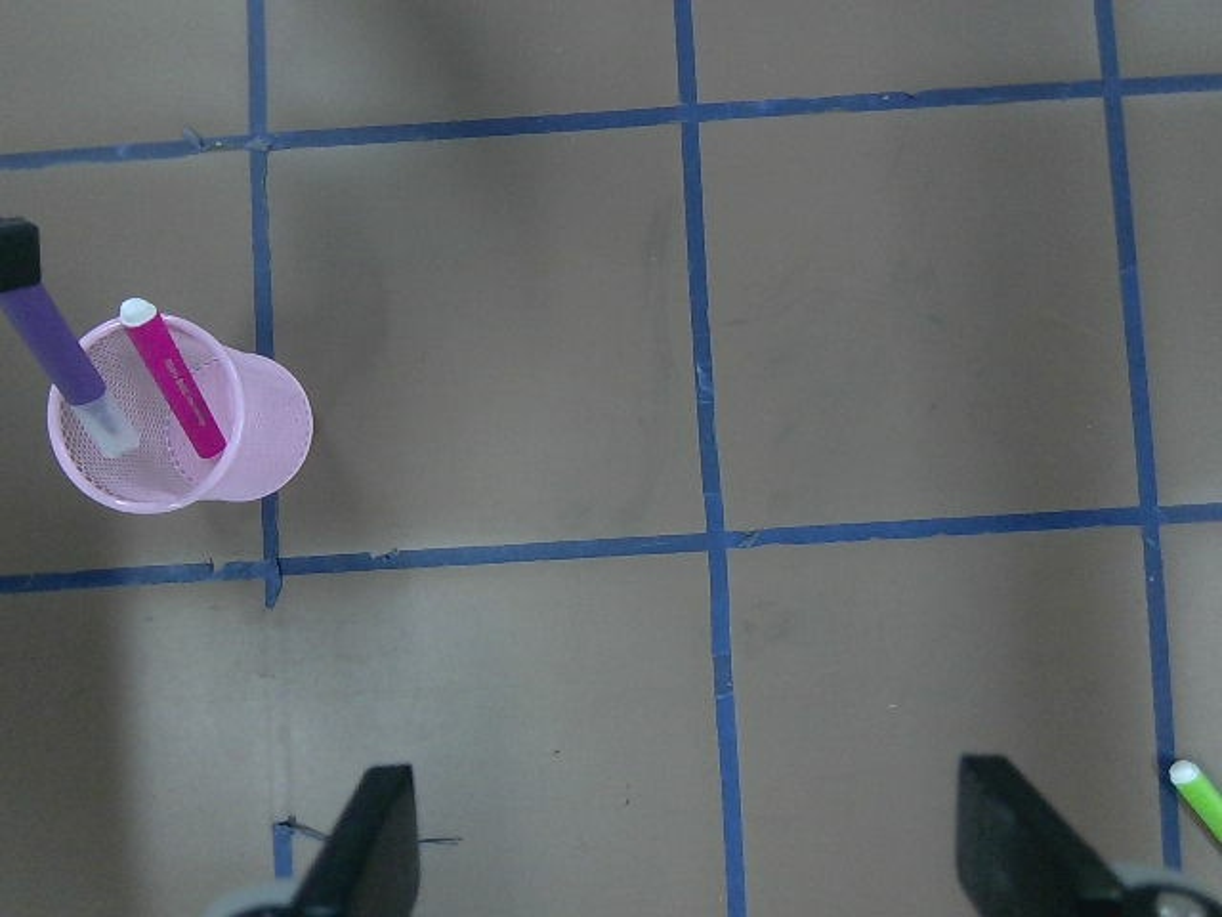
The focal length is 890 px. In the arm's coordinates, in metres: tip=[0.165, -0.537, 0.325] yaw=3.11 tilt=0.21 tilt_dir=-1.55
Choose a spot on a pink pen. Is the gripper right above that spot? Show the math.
Pink pen: pixel (138, 314)
Going straight down, the gripper lands at: (648, 622)
Error right in the picture ≈ -0.212 m
Error up in the picture ≈ 0.142 m
Picture right, in the arm's axes = (cos(yaw), sin(yaw)) = (cos(3.11), sin(3.11)) = (-1.000, 0.032)
Picture up, in the arm's axes = (-sin(yaw), cos(yaw)) = (-0.032, -1.000)
Move = error right · picture right + error up · picture up = -0.212 · (-1.000, 0.032) + 0.142 · (-0.032, -1.000) = (0.207, -0.149) m
Target = tip + move = (0.165, -0.537) + (0.207, -0.149) = (0.372, -0.686) m
Length of the move = √(0.207² + (-0.149)²) = 0.255 m
Lined up (within 0.02 m)? 0.255 ≥ 0.02, so no
